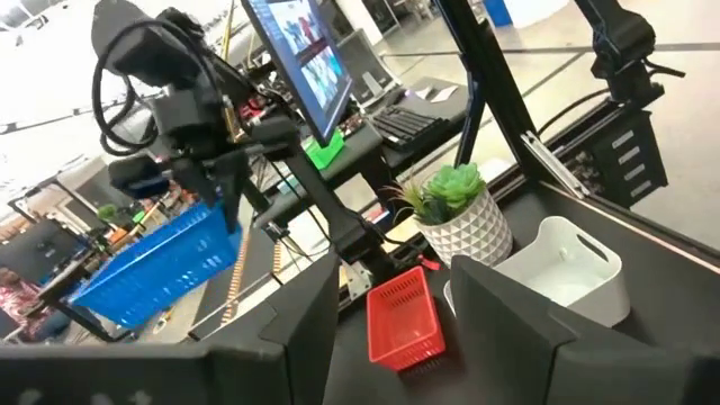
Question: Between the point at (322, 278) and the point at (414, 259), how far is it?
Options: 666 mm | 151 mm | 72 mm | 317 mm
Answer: 666 mm

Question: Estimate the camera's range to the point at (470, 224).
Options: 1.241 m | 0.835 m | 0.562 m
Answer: 0.562 m

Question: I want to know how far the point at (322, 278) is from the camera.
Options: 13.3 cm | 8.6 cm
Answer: 8.6 cm

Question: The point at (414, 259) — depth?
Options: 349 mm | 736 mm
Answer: 736 mm

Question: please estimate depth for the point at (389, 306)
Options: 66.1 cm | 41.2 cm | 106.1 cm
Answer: 66.1 cm

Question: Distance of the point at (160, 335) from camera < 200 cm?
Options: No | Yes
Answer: No

